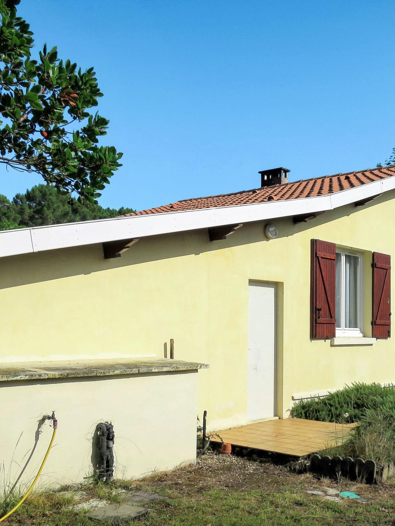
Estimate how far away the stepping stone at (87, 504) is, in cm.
448.4
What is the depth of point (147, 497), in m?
4.77
